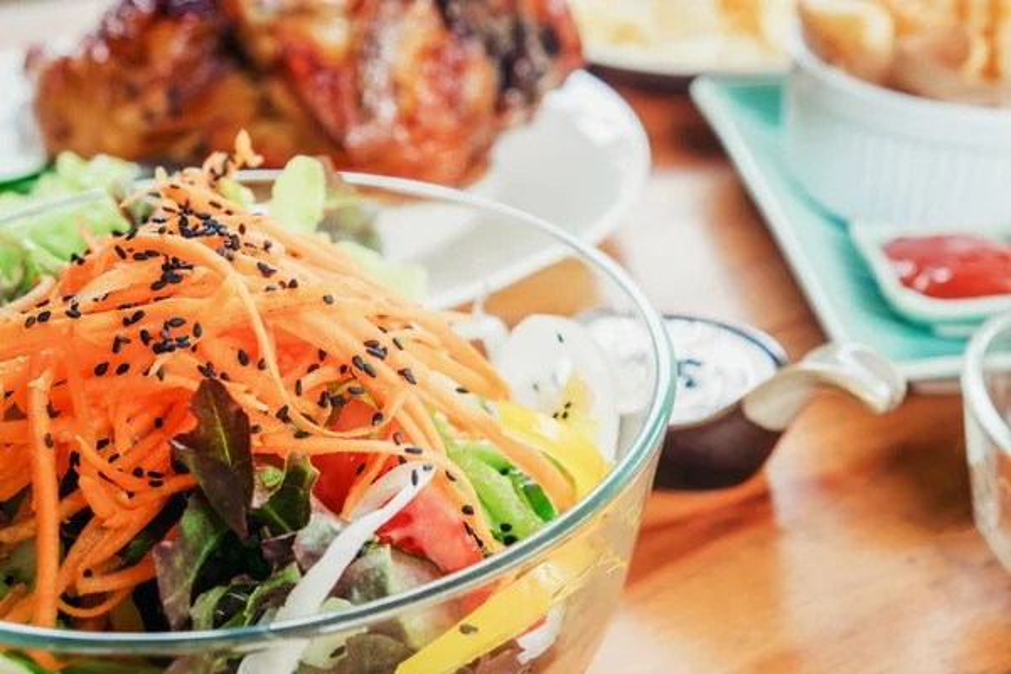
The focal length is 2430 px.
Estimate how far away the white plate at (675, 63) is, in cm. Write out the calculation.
Endpoints: (588, 60), (787, 63)
Actual span ≈ 8.7 cm
Apparent span = √((787 - 588)² + (63 - 60)²) = 199 px
Distance from the camera = focal length · actual span / apparent span = 2430 · 8.7 / 199 = 106.2 cm
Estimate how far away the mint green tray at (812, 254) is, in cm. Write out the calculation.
Endpoints: (708, 77), (936, 392)
Actual span ≈ 15.0 cm
Apparent span = √((936 - 708)² + (392 - 77)²) = 389 px
Distance from the camera = focal length · actual span / apparent span = 2430 · 15.0 / 389 = 93.7 cm
